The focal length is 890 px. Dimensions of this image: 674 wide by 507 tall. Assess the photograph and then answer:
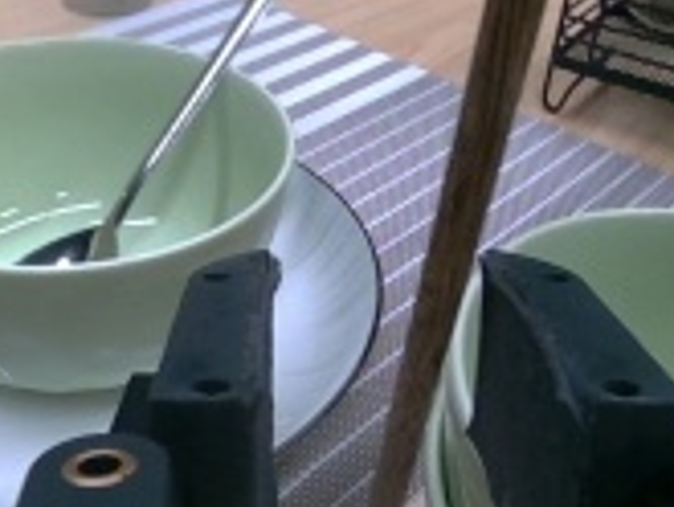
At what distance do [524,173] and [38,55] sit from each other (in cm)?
20.3

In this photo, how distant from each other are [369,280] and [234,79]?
7.3 centimetres

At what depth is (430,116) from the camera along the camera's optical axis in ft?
1.350

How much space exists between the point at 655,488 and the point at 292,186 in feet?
0.772

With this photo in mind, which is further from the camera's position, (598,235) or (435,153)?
(435,153)

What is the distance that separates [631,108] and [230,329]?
385mm

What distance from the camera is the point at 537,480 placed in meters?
0.087

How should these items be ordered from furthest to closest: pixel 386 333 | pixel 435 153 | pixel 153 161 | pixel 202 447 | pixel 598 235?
pixel 435 153
pixel 386 333
pixel 153 161
pixel 598 235
pixel 202 447

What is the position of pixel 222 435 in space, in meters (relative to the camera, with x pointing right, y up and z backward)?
(-0.010, -0.015, -0.074)

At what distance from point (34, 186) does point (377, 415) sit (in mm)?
132

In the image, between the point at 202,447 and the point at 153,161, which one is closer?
the point at 202,447

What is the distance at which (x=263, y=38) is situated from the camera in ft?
1.525

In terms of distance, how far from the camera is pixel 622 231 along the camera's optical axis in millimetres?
199

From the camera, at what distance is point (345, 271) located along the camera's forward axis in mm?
273

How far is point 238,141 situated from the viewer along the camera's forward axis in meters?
0.270

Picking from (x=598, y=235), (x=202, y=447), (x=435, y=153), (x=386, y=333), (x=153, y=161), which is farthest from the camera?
(x=435, y=153)

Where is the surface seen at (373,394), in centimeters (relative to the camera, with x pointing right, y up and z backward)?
(1.1, -4.3, -26.8)

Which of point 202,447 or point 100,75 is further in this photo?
point 100,75

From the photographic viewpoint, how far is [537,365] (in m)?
0.087

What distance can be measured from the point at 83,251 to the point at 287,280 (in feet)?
0.218

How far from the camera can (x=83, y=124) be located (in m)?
0.285

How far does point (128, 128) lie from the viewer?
286 mm

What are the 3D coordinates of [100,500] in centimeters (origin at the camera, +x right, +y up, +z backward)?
(-1.7, -1.8, -6.4)
